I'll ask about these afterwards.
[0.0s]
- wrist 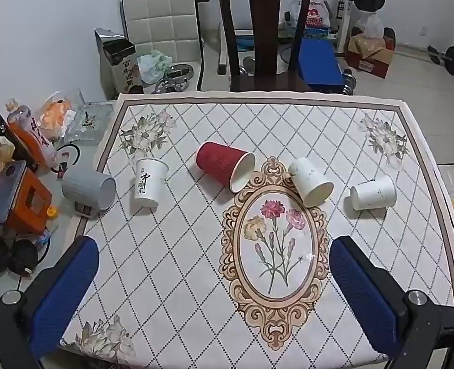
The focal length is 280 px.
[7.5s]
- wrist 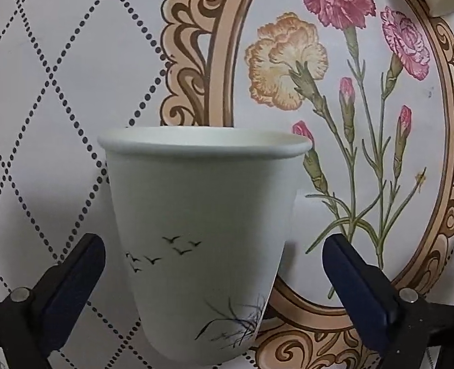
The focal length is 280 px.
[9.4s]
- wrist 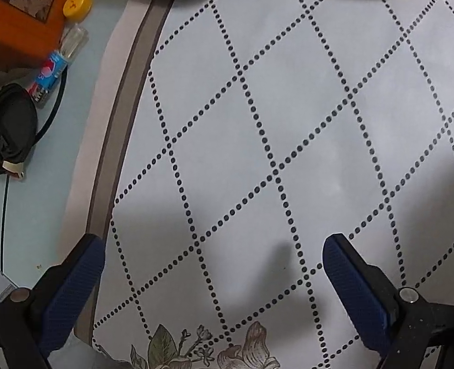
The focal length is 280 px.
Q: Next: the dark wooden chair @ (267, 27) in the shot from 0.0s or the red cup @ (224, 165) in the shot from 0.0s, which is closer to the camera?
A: the red cup
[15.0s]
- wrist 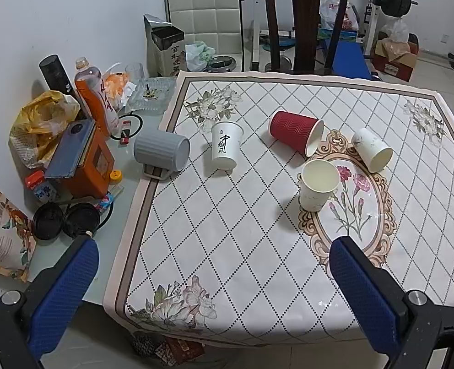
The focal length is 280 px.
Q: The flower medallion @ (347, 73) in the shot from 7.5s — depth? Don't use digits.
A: fourteen centimetres
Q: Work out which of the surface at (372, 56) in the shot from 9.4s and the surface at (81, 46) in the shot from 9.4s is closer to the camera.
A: the surface at (372, 56) in the shot from 9.4s
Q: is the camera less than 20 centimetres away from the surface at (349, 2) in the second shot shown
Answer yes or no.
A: yes
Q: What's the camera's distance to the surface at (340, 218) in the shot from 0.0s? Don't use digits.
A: fifty-seven centimetres
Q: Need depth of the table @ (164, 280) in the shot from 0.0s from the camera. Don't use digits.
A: fifty-one centimetres
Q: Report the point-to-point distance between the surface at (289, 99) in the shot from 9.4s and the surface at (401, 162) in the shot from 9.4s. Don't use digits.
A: eight centimetres
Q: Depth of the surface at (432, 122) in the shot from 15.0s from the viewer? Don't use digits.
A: sixty-nine centimetres
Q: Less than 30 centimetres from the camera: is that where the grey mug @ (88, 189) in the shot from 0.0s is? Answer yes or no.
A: no
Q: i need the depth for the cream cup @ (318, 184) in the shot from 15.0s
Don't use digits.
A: forty-nine centimetres
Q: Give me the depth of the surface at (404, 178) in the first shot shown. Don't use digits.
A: sixty-two centimetres
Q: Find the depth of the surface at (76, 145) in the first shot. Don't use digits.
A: seventy-two centimetres
